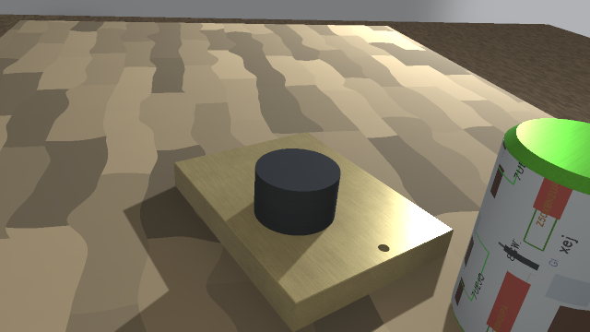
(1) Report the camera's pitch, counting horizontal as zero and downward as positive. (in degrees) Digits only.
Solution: 29
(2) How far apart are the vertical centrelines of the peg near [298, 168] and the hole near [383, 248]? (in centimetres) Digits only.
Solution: 6.3
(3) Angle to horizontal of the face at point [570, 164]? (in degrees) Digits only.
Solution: 0
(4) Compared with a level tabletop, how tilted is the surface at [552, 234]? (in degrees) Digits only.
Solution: 90
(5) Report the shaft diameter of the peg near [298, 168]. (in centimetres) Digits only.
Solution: 5.3
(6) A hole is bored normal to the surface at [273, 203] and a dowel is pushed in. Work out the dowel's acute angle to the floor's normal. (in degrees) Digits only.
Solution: 90
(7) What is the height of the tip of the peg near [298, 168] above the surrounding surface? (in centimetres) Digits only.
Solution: 3.2
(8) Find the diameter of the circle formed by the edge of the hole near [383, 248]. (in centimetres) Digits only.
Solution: 0.7
